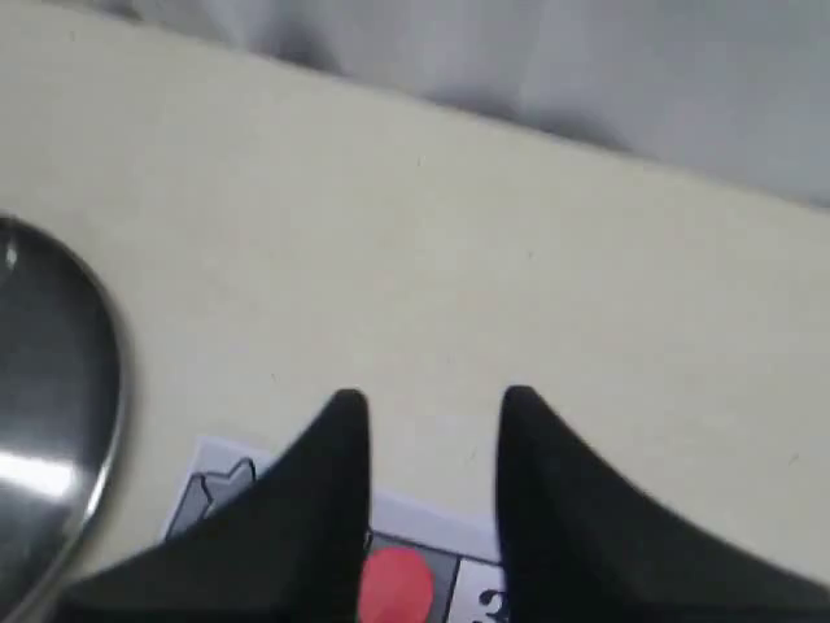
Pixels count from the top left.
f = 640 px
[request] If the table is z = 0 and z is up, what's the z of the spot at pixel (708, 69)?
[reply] 82 millimeters
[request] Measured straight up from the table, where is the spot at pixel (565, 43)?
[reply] 77 millimeters
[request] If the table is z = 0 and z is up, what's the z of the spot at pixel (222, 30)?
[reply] 18 millimeters
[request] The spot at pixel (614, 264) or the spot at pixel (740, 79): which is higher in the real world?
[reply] the spot at pixel (740, 79)
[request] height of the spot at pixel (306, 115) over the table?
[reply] 0 millimeters
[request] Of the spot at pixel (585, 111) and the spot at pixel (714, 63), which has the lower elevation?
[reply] the spot at pixel (585, 111)
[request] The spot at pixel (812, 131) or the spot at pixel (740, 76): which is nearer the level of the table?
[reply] the spot at pixel (812, 131)
